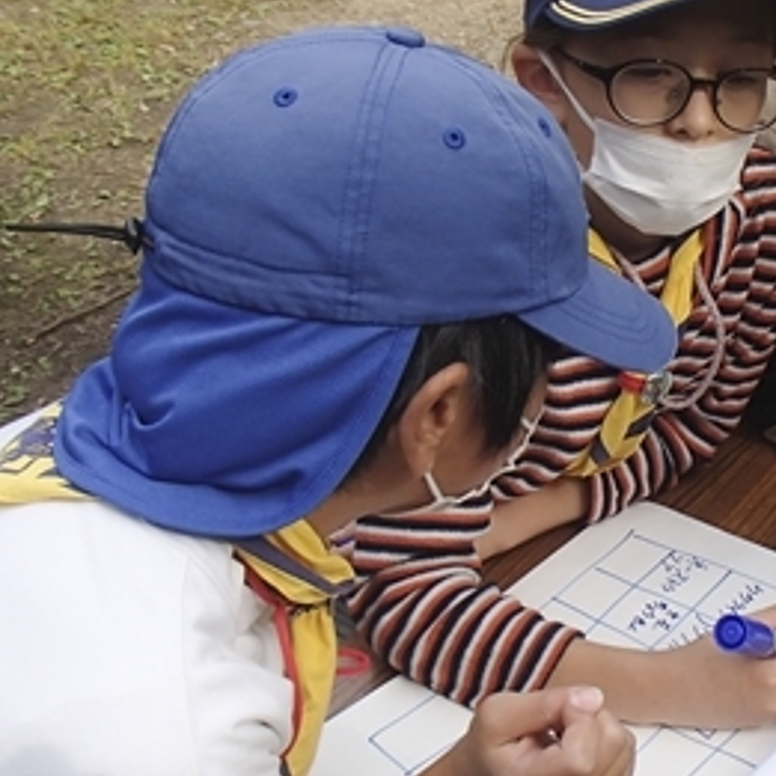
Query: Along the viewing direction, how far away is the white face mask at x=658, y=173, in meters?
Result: 1.176 meters
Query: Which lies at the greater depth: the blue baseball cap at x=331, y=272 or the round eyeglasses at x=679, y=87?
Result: the round eyeglasses
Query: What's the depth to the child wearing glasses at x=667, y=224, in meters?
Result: 1.202 meters
